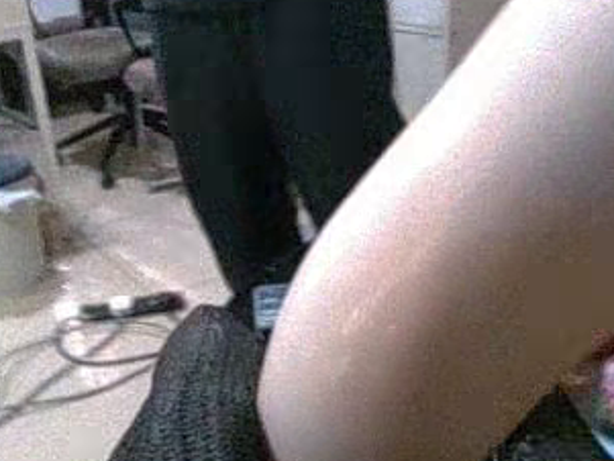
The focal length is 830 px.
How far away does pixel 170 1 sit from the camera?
109.5 centimetres

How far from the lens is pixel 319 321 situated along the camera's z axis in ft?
0.25

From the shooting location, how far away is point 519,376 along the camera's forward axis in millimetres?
72

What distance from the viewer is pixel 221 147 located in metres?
1.18

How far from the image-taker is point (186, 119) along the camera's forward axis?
1179mm

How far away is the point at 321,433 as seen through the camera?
0.07 meters

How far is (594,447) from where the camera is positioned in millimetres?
67

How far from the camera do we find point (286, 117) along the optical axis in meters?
1.11

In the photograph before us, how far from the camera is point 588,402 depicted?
769 mm
